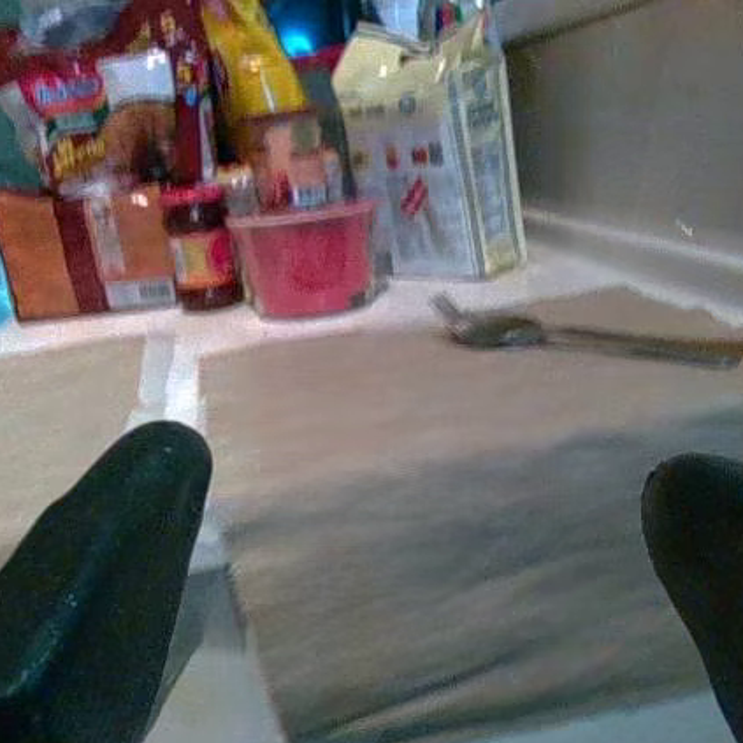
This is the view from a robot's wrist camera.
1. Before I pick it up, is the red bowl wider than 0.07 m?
Yes
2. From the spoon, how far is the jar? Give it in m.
Approx. 0.356 m
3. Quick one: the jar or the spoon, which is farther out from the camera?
The jar
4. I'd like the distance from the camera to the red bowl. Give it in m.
Approx. 0.559 m
